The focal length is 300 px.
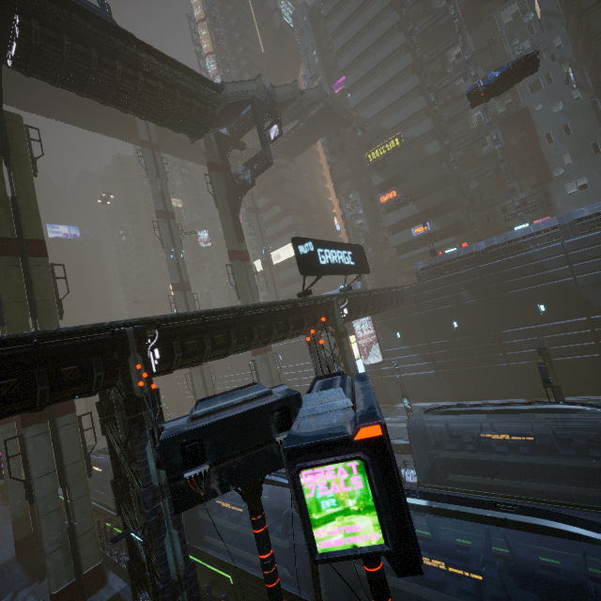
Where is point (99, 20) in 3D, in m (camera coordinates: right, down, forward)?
(-11.29, -15.71, 16.84)

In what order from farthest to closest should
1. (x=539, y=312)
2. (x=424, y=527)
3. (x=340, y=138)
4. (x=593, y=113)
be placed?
(x=340, y=138), (x=593, y=113), (x=539, y=312), (x=424, y=527)

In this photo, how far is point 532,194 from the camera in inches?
1345

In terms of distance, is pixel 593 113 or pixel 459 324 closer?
pixel 459 324

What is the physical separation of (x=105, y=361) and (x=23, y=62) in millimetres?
18324

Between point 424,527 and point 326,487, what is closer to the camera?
point 326,487

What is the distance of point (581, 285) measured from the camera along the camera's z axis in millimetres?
22781

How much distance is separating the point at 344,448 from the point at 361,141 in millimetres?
47029

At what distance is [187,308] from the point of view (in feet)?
115

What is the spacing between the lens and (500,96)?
34875 millimetres

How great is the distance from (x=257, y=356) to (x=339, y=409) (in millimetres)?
24191

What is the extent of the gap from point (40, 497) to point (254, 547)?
10859mm

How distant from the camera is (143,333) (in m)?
10.9

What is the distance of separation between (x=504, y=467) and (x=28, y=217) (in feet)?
91.3

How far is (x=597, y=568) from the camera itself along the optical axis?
707 cm

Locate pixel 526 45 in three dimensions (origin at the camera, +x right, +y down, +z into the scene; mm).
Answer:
(24708, -27892, 32875)

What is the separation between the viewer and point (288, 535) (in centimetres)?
1110

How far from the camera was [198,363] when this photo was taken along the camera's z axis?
12758 mm

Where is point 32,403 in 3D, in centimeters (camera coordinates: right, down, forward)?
(-738, 283, 827)

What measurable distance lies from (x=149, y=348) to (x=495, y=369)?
28.0m

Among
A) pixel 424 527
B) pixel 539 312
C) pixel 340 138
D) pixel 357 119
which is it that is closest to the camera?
pixel 424 527

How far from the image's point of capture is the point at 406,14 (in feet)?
126

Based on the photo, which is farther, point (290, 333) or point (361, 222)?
point (361, 222)
